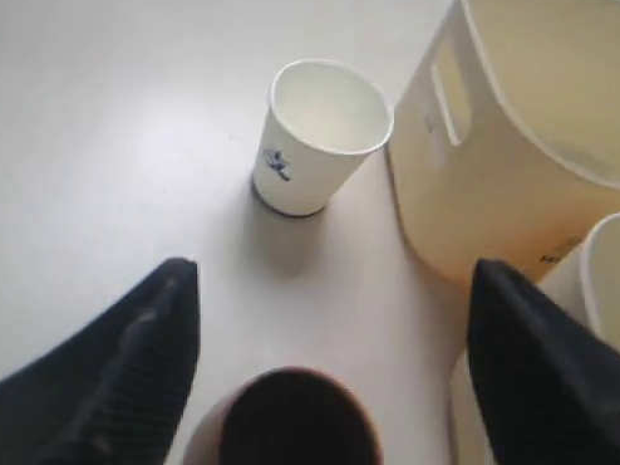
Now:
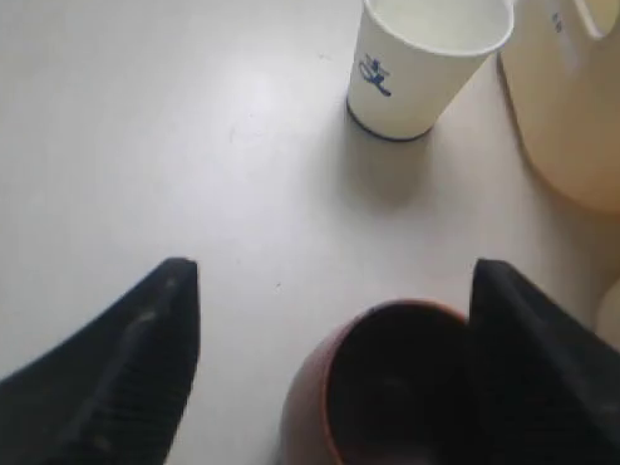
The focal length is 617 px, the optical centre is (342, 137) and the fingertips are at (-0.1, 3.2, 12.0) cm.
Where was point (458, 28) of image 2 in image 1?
[348, 128]
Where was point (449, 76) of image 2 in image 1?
[339, 169]
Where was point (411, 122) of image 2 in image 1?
[306, 202]
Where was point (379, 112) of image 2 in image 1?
[280, 193]
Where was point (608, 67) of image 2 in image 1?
[463, 169]
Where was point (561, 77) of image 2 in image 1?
[431, 171]
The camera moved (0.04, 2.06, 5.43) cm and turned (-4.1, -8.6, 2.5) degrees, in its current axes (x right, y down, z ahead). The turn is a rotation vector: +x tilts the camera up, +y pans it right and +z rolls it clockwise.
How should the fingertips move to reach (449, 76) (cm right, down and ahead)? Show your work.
Same point in image 1: (339, 169)
Lens distortion: small
With the camera's turn undone = (339, 169) rotated by (4.1, 8.6, -2.5) degrees = (433, 123)
Parallax in y = 123 − 76 = 47 px
Pixels from centre = 123 − 137 = -14 px
Depth = (focal length × move down − pixels from centre × move ahead) / parallax = (617 × 2.06 − (-14) × 5.43) / 47 = (1271.02 − (-76.02)) / 47 = 1347.04 / 47 = 28.7 cm
Right of the camera = (x − centre x) × depth / focal length = (449 − 342) × 28.7 / 617 = 5.0 cm
Down from the camera = (y − centre y) × depth / focal length = (76 − 137) × 28.7 / 617 = -2.8 cm
Offset = (right, down, depth) − fingertips = (5.0, -2.8, 28.7) − (-0.1, 3.2, 12.0) = (5.1, -6.0, 16.7) cm
Between the fingers? no
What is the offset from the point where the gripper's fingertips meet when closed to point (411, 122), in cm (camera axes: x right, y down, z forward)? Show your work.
Same point in image 1: (306, 202)
Lens distortion: small
With the camera's turn undone = (306, 202) rotated by (4.1, 8.6, -2.5) degrees = (401, 157)
Parallax in y = 157 − 122 = 35 px
Pixels from centre = 157 − 137 = 20 px
Depth = (focal length × move down − pixels from centre × move ahead) / parallax = (617 × 2.06 − 20 × 5.43) / 35 = (1271.02 − 108.6) / 35 = 1162.42 / 35 = 33.2 cm
Right of the camera = (x − centre x) × depth / focal length = (411 − 342) × 33.2 / 617 = 3.7 cm
Down from the camera = (y − centre y) × depth / focal length = (122 − 137) × 33.2 / 617 = -0.8 cm
Offset = (right, down, depth) − fingertips = (3.7, -0.8, 33.2) − (-0.1, 3.2, 12.0) = (3.8, -4.0, 21.2) cm
Between the fingers? no
